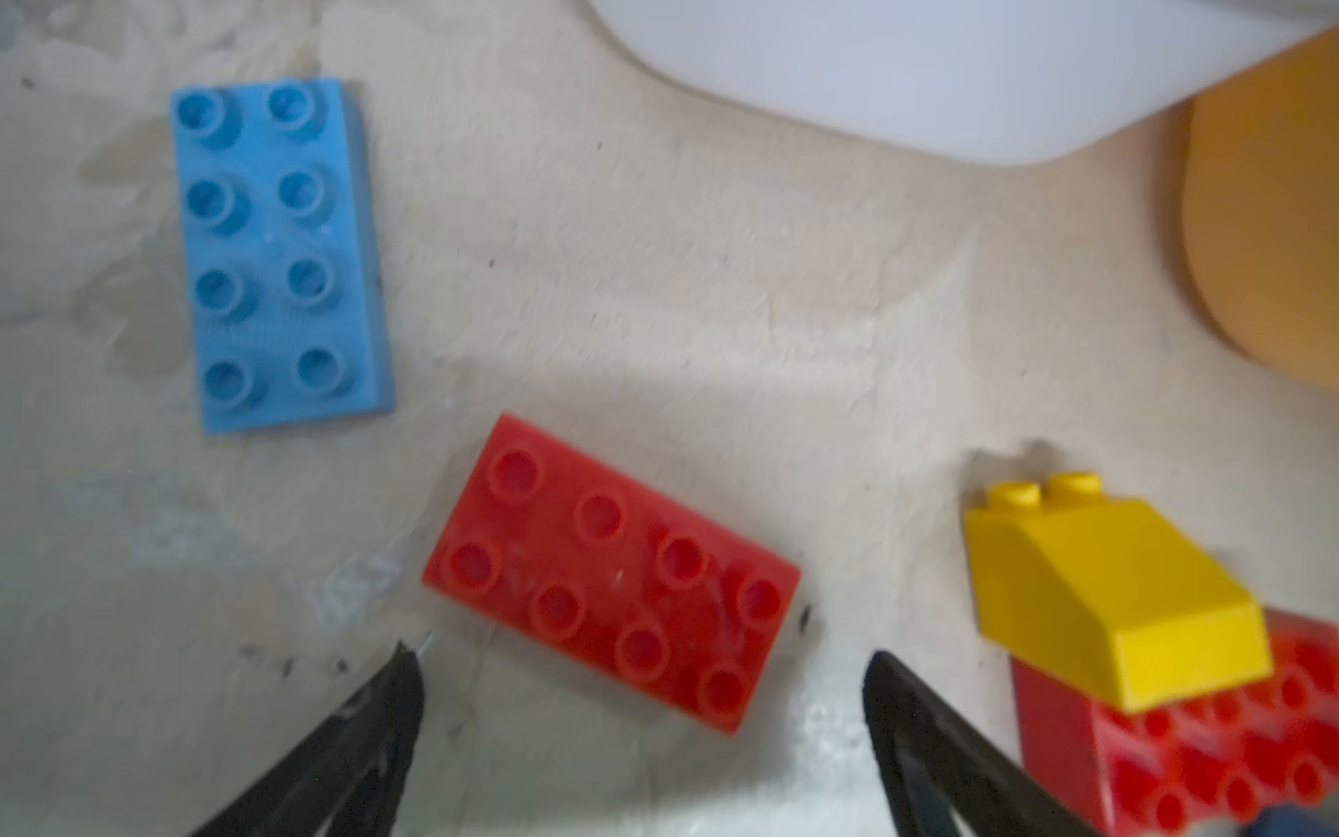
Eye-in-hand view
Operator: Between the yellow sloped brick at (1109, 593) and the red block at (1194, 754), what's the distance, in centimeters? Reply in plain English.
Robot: A string stretched from the yellow sloped brick at (1109, 593) to the red block at (1194, 754) would measure 4.2 cm.
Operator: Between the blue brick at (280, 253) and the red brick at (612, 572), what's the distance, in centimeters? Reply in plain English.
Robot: A string stretched from the blue brick at (280, 253) to the red brick at (612, 572) would measure 8.6 cm.
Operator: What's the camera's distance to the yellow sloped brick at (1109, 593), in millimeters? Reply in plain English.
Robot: The camera is separated from the yellow sloped brick at (1109, 593) by 88 mm.
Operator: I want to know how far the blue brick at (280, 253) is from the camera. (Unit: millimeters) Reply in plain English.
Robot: The blue brick at (280, 253) appears at a camera distance of 91 mm.
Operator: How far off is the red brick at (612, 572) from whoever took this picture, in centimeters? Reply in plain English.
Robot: The red brick at (612, 572) appears at a camera distance of 8.8 cm.
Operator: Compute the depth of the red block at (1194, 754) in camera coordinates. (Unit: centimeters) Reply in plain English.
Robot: From where the picture was taken, the red block at (1194, 754) is about 9.6 cm away.
